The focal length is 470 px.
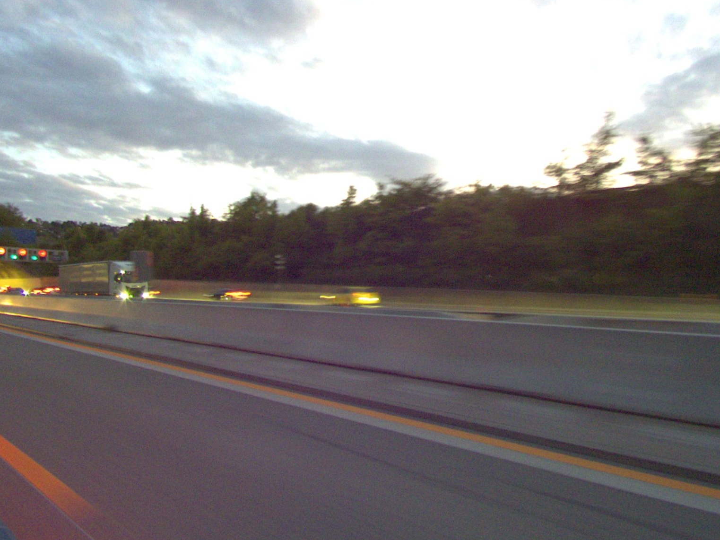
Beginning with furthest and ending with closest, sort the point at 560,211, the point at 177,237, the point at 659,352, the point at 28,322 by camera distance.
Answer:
the point at 177,237, the point at 560,211, the point at 28,322, the point at 659,352

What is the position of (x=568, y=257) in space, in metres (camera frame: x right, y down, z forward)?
(14.95, -0.88, 34.36)

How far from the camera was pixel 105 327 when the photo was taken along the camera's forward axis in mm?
12772

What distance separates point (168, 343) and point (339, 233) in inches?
1822

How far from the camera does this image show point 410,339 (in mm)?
6725

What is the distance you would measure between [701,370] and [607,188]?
139 feet

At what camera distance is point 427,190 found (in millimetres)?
53657

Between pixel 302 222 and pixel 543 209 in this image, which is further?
pixel 302 222

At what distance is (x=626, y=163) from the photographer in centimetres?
4192

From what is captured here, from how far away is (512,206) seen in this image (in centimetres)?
4326

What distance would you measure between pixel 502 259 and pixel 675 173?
15.8m

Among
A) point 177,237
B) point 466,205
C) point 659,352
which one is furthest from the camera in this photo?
point 177,237

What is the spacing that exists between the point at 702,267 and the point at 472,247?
15849 millimetres

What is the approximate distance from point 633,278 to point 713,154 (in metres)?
12.4

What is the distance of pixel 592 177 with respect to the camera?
41.6 m

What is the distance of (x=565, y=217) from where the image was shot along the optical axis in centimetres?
4015

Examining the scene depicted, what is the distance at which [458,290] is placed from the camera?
3678cm

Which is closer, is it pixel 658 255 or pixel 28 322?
pixel 28 322

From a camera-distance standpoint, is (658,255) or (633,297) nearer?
(633,297)

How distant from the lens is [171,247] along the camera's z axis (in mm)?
73450

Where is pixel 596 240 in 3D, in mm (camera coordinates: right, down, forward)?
(16665, -2026, 33630)

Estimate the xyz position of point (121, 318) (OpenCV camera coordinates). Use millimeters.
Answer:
(-6560, 1306, 12785)

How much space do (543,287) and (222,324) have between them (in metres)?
28.9
